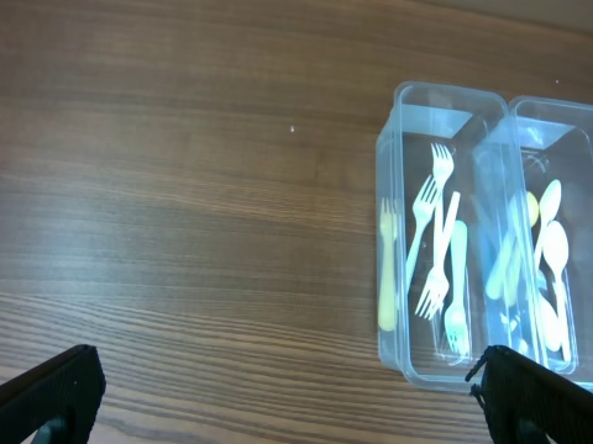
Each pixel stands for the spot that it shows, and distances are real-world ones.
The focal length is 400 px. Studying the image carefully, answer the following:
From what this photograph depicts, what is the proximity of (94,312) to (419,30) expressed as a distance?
1.903 feet

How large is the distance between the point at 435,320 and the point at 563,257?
190 millimetres

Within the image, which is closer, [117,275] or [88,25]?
[117,275]

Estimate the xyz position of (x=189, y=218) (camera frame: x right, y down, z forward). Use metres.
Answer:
(-0.124, -0.004, 0.466)

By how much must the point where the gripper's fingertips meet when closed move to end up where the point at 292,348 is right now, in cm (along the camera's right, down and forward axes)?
(-0.3, 10.4, 34.1)

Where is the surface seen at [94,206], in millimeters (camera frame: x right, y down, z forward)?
(-232, -18, 457)

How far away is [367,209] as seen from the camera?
1.631ft

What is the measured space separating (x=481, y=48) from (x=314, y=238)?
0.40 metres

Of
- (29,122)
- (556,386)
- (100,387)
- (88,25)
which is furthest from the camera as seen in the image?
(88,25)

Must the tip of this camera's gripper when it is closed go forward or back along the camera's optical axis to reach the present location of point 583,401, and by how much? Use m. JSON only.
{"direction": "back", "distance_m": 0.030}

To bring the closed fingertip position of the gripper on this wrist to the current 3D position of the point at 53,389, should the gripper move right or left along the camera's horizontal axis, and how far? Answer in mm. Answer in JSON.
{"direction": "left", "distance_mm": 46}

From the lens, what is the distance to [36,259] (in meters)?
0.43

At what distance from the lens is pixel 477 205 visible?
516 mm

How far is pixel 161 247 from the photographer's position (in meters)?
0.45

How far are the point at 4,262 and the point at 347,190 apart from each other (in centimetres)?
39.5

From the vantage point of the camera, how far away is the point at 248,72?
538 millimetres

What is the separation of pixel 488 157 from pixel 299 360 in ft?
1.14

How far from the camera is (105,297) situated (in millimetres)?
428

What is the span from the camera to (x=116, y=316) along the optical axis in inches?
16.69

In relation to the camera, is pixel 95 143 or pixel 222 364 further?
pixel 95 143

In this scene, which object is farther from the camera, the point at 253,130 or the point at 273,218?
the point at 253,130

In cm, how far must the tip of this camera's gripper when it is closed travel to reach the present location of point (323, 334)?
36.2

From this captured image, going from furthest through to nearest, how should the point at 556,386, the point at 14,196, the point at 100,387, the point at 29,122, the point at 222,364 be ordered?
the point at 29,122
the point at 14,196
the point at 222,364
the point at 100,387
the point at 556,386

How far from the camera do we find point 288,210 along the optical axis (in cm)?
48.4

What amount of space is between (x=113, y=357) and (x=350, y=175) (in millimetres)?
340

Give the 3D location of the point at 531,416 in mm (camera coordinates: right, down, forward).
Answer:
(46, 38, 77)

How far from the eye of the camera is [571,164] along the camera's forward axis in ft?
1.69
